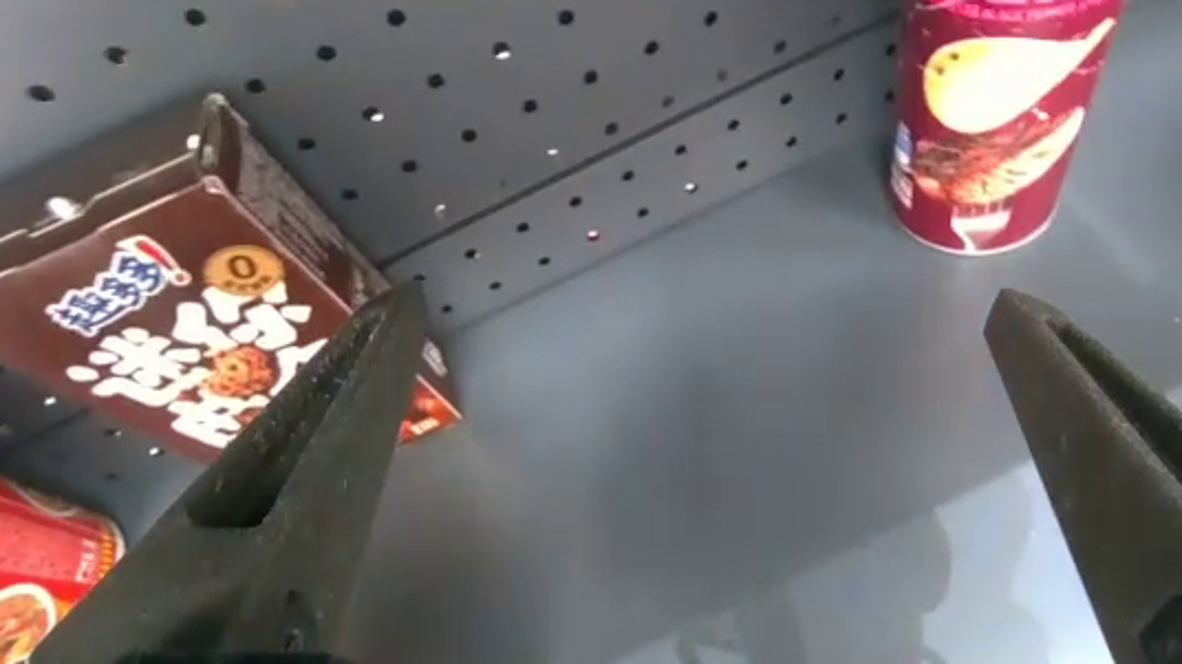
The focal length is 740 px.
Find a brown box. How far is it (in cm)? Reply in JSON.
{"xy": [157, 276], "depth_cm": 20.7}
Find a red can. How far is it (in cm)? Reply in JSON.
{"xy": [1015, 3], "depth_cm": 19.5}
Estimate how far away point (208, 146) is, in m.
0.202
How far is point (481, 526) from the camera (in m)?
0.285
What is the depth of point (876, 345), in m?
0.289
